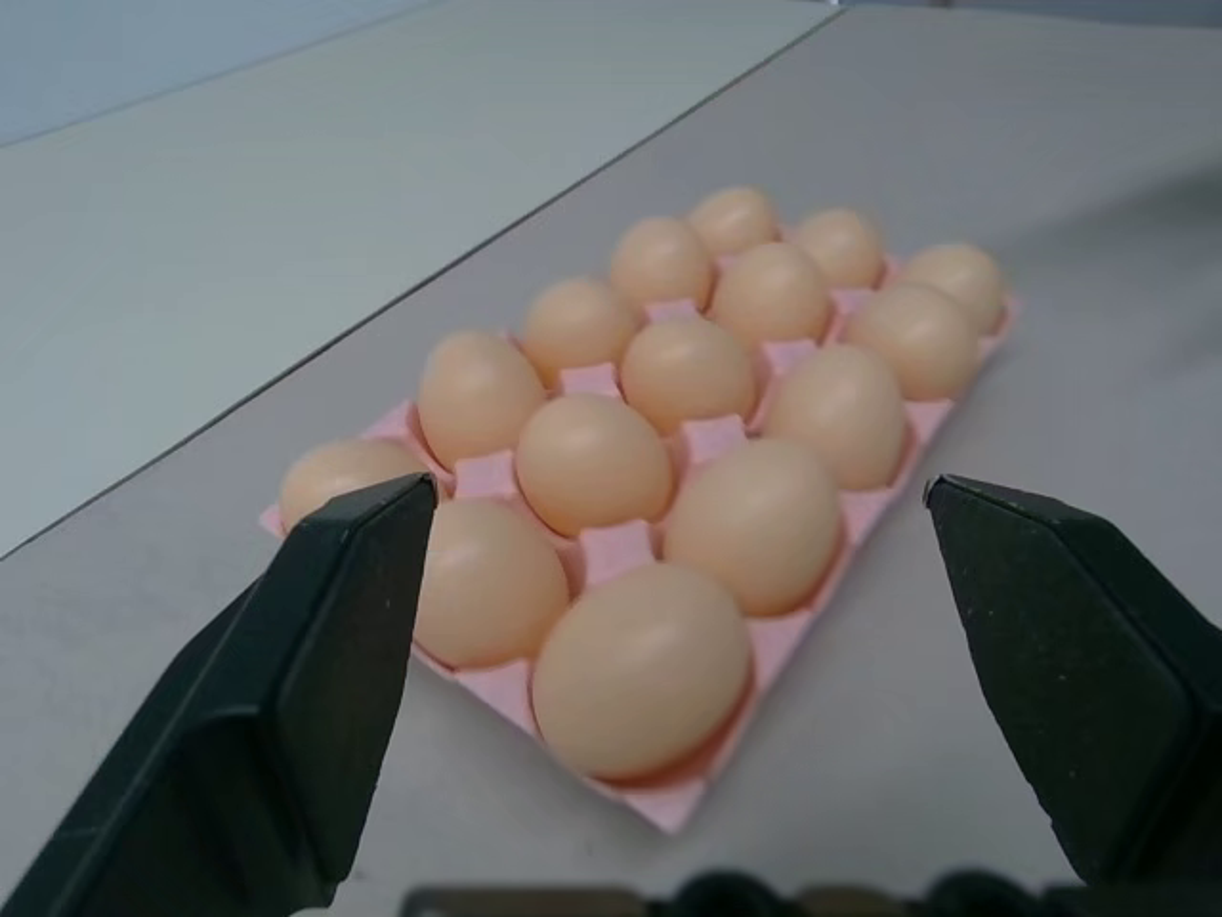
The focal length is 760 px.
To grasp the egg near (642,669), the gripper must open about 49 mm.
